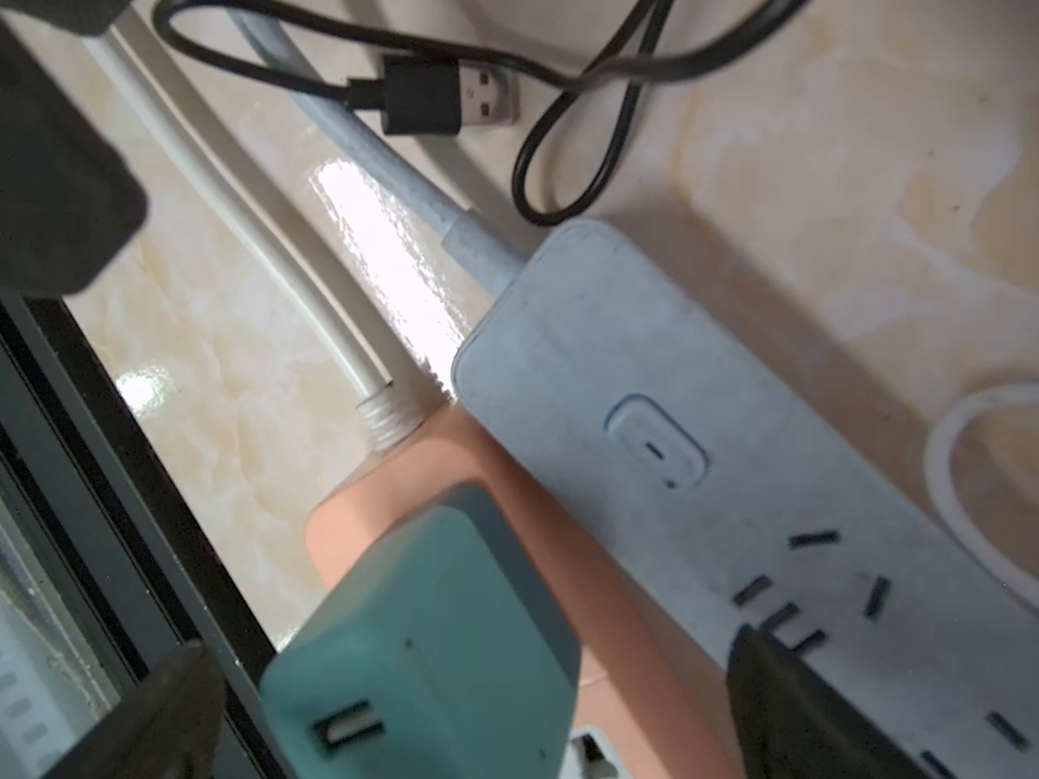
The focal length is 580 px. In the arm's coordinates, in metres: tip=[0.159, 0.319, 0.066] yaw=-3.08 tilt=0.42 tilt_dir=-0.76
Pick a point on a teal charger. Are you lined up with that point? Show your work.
Teal charger: pixel (418, 692)
Where the gripper would land: (477, 678)
Error right in the picture ≈ -0.003 m
Error up in the picture ≈ 0.010 m, ignoring height (the point only appears below the landing spot because of the viewpoint)
Picture right, in the arm's axes = (cos(yaw), sin(yaw)) = (cos(-3.08), sin(-3.08)) = (-0.998, -0.062)
Picture up, in the arm's axes = (-sin(yaw), cos(yaw)) = (0.062, -0.998)
Move = error right × picture right + error up × picture up = -0.003 × (-0.998, -0.062) + 0.010 × (0.062, -0.998) = (0.004, -0.010) m
Target = tip + move = (0.159, 0.319) + (0.004, -0.010) = (0.163, 0.309) m
Length of the move = √(0.004² + (-0.010)²) = 0.011 m
Lined up (within 0.02 m)? 0.011 < 0.02, so yes
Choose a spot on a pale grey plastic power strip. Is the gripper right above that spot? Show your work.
Pale grey plastic power strip: pixel (724, 494)
Where the gripper would land: (477, 678)
Error right in the picture ≈ 0.038 m
Error up in the picture ≈ 0.024 m
Picture right, in the arm's axes = (cos(yaw), sin(yaw)) = (cos(-3.08), sin(-3.08)) = (-0.998, -0.062)
Picture up, in the arm's axes = (-sin(yaw), cos(yaw)) = (0.062, -0.998)
Move = error right × picture right + error up × picture up = 0.038 × (-0.998, -0.062) + 0.024 × (0.062, -0.998) = (-0.036, -0.026) m
Target = tip + move = (0.159, 0.319) + (-0.036, -0.026) = (0.123, 0.293) m
Length of the move = √((-0.036)² + (-0.026)²) = 0.044 m
Lined up (within 0.02 m)? 0.044 ≥ 0.02, so no
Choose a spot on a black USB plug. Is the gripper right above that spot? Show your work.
Black USB plug: pixel (430, 97)
Where the gripper would land: (477, 678)
Error right in the picture ≈ -0.022 m
Error up in the picture ≈ 0.093 m
Picture right, in the arm's axes = (cos(yaw), sin(yaw)) = (cos(-3.08), sin(-3.08)) = (-0.998, -0.062)
Picture up, in the arm's axes = (-sin(yaw), cos(yaw)) = (0.062, -0.998)
Move = error right × picture right + error up × picture up = -0.022 × (-0.998, -0.062) + 0.093 × (0.062, -0.998) = (0.028, -0.091) m
Target = tip + move = (0.159, 0.319) + (0.028, -0.091) = (0.187, 0.228) m
Length of the move = √(0.028² + (-0.091)²) = 0.095 m
Lined up (within 0.02 m)? 0.095 ≥ 0.02, so no
